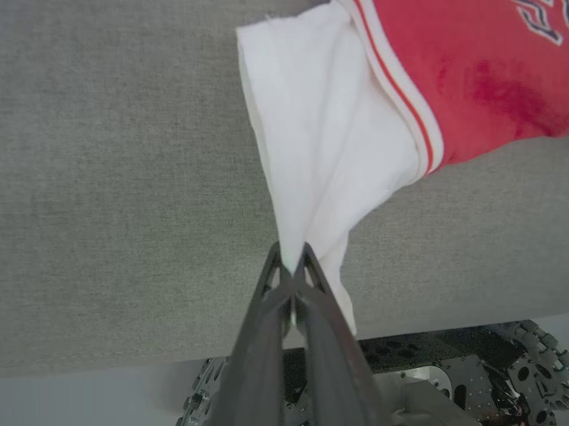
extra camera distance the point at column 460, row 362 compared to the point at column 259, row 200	24.2 cm.
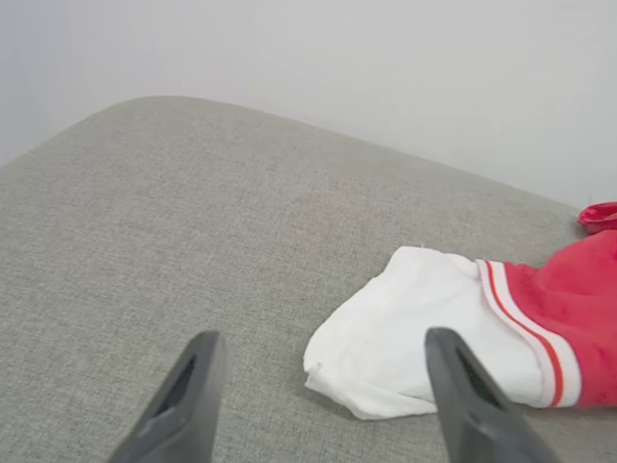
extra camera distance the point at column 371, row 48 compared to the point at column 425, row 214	22.7 cm.
